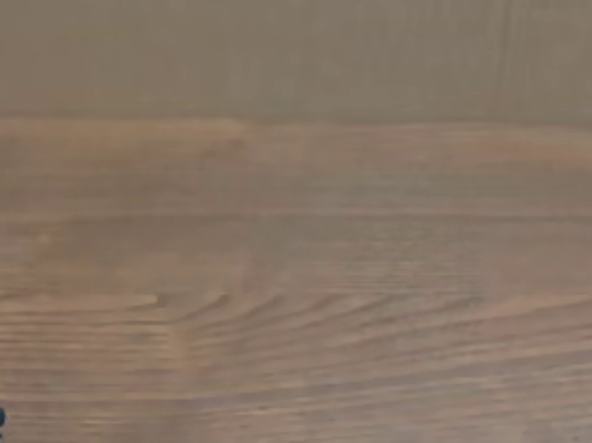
Prompt: Which sits in front relative to the camera, the spot at pixel 204,280 or the spot at pixel 191,5?
Response: spot at pixel 204,280

Prompt: Need depth of the spot at pixel 212,66 from the camera. (Unit: cm)
Response: 60.6

Prompt: Seen from the camera, which is farther off, the spot at pixel 199,252 or the spot at pixel 545,77?
Response: spot at pixel 545,77

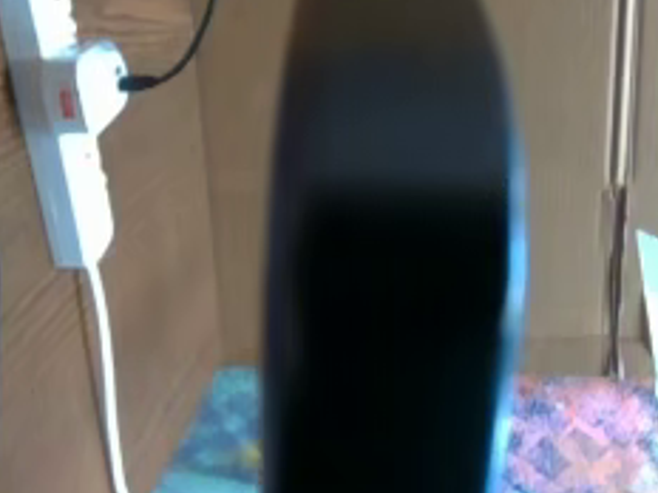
Prompt: Which sits in front relative to the camera, the spot at pixel 134,358 or the spot at pixel 622,426?
Response: spot at pixel 134,358

Prompt: Need depth of the spot at pixel 588,485 from the camera. (Unit: cm)
Response: 106.1

Prompt: Seen from the camera, which is farther off, the spot at pixel 60,298 or the spot at pixel 157,471?
Response: spot at pixel 157,471

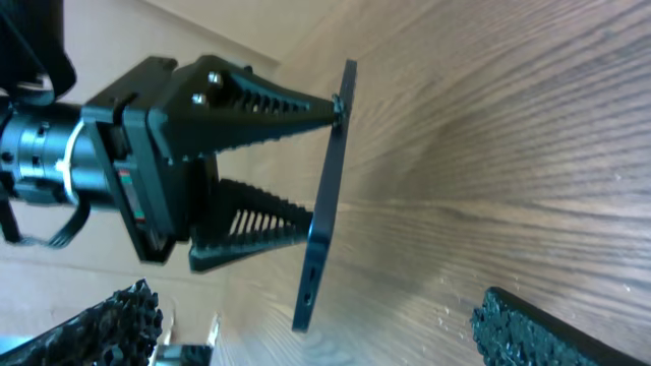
Prompt: Which sits in front relative to the camera, the spot at pixel 289,63 or the spot at pixel 281,290?
Response: spot at pixel 281,290

Prompt: Need depth of the spot at pixel 497,104 from the camera. (Unit: cm)
Response: 25.0

Prompt: Seen from the camera, which is farther off, the spot at pixel 550,292 or the spot at pixel 484,249?
Response: spot at pixel 484,249

